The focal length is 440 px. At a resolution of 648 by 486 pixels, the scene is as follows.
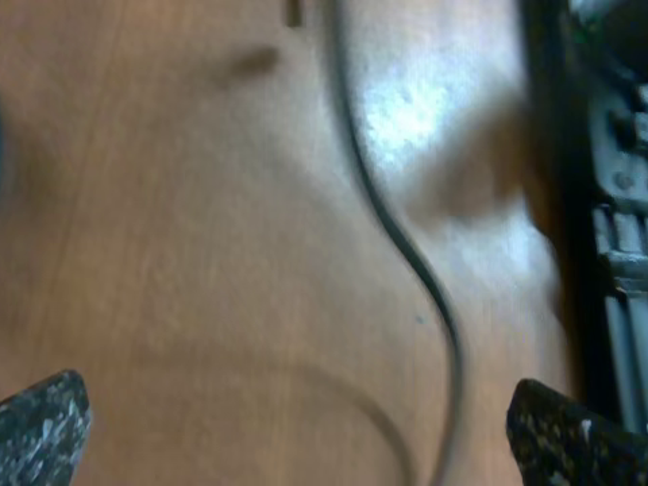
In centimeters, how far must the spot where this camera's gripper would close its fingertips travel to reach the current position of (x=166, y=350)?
10.8

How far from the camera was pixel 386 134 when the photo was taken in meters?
0.24

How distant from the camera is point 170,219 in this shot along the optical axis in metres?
0.20

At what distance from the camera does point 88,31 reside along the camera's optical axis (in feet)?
0.70

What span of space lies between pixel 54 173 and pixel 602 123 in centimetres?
27.8

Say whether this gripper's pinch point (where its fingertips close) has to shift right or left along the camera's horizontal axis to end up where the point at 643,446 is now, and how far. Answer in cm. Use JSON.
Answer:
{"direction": "right", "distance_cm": 5.3}

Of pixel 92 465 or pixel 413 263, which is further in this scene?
pixel 413 263

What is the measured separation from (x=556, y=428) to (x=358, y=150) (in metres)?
0.17

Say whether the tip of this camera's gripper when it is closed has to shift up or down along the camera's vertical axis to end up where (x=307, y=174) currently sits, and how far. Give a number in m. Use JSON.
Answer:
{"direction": "up", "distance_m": 0.068}

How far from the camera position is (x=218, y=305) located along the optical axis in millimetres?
193

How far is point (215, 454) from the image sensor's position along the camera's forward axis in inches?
6.94

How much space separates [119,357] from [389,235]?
13.6 cm

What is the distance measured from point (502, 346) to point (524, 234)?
2.50 inches

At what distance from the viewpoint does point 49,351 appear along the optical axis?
17.2 centimetres

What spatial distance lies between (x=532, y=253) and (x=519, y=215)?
0.86 inches

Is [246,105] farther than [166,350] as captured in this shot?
Yes

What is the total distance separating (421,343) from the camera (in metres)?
0.21

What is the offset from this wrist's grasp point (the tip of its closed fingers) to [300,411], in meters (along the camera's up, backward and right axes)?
(-0.039, -0.094, -0.006)

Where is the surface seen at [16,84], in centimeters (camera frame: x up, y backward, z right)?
(7.4, -19.9, -14.4)

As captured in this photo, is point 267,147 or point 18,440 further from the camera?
point 267,147

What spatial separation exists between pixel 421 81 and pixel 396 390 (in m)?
0.17

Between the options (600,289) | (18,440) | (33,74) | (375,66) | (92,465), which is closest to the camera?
(18,440)

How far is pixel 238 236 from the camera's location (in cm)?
20.4

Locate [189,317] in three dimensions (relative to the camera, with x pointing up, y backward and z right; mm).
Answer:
(-33, -189, -59)

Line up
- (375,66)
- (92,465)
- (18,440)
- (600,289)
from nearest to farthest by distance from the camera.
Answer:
1. (18,440)
2. (92,465)
3. (600,289)
4. (375,66)

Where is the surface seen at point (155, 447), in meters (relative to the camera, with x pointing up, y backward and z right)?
(-0.082, -0.172, -0.067)

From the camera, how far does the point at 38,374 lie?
0.554 ft
